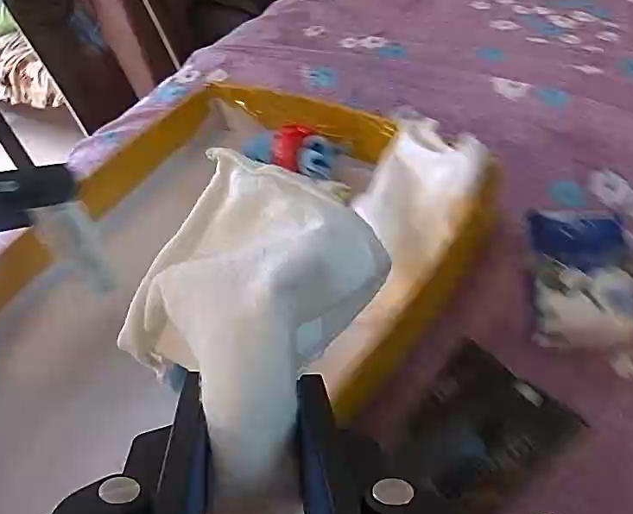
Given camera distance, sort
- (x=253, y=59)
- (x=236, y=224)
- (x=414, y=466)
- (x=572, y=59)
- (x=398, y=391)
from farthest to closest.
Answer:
(x=253, y=59), (x=572, y=59), (x=398, y=391), (x=414, y=466), (x=236, y=224)

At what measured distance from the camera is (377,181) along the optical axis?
27.8 centimetres

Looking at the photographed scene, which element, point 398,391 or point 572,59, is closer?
point 398,391

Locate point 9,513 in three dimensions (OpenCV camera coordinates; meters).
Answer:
(-0.153, 0.135, 0.217)

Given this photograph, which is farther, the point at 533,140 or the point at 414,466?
the point at 533,140

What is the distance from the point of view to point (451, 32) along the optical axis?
0.447 metres

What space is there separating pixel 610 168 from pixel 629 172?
14 mm

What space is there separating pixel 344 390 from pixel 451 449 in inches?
2.23

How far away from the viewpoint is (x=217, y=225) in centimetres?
15.2

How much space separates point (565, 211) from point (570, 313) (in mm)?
90

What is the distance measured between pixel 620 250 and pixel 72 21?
2.830ft

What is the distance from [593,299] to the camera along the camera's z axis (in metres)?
0.219

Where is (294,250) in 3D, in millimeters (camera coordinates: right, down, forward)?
(-6, -2, 144)

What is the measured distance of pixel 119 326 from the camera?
0.951 ft

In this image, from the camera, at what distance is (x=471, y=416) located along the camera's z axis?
0.221 m

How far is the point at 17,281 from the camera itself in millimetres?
310

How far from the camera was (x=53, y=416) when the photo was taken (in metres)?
0.256

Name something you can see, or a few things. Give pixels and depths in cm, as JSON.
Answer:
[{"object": "tray", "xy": [437, 294], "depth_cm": 24.8}, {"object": "white towel", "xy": [256, 277], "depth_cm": 13.7}, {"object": "dark booklet", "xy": [497, 423], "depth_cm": 21.6}]
